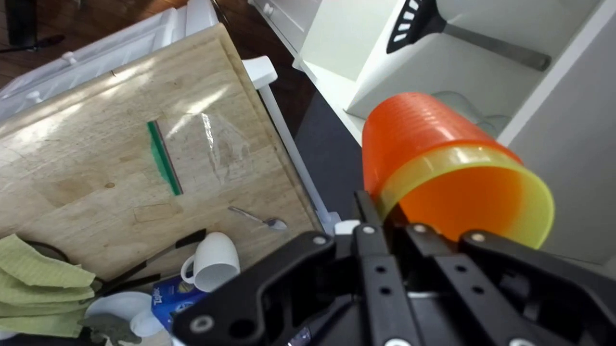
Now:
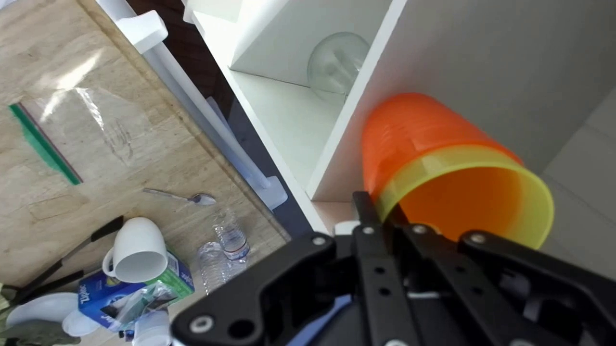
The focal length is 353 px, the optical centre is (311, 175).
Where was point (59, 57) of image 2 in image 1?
[196, 87]
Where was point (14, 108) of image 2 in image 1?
[150, 125]
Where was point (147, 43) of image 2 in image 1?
[258, 83]
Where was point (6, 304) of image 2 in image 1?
[92, 294]
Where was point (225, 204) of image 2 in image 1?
[294, 231]
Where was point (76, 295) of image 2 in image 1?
[149, 296]
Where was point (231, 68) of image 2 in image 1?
[347, 111]
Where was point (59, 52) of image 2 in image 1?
[196, 83]
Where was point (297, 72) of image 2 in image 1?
hidden
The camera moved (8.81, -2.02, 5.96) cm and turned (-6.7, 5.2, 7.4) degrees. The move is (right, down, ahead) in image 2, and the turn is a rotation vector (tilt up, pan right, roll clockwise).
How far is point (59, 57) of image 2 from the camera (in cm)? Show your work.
In image 1: (196, 87)
Lens distortion: small
Without the rotation = (196, 87) rotated by (6.7, -5.2, -7.4) degrees = (140, 57)
Parallax in x = 140 - 59 = 81 px
Pixels from centre = 140 - 311 = -171 px
Depth = (focal length · move right - pixels from centre · move ahead) / parallax = (353 · 8.81 - (-171) · 5.96) / 81 = (3109.93 - (-1019.16)) / 81 = 4129.09 / 81 = 51.0 cm
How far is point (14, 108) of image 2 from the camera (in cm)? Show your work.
In image 1: (150, 125)
Lens distortion: small
Without the rotation = (150, 125) rotated by (6.7, -5.2, -7.4) degrees = (97, 104)
Parallax in x = 97 - 14 = 83 px
Pixels from centre = 97 - 311 = -214 px
Depth = (focal length · move right - pixels from centre · move ahead) / parallax = (353 · 8.81 - (-214) · 5.96) / 83 = (3109.93 - (-1275.44)) / 83 = 4385.37 / 83 = 52.8 cm
